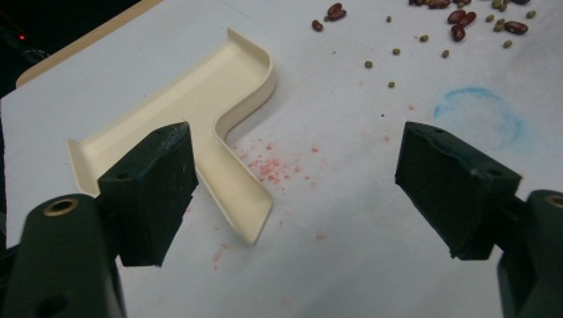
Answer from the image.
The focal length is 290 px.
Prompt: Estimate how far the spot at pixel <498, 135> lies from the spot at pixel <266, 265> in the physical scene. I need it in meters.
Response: 0.15 meters.

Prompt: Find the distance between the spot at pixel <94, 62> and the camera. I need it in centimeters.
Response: 34 centimeters.

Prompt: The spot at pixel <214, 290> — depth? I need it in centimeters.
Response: 16 centimeters.

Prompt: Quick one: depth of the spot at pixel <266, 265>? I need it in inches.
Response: 6 inches.

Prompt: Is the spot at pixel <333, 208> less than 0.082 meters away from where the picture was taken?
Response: No.

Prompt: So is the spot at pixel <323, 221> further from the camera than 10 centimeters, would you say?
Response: Yes.

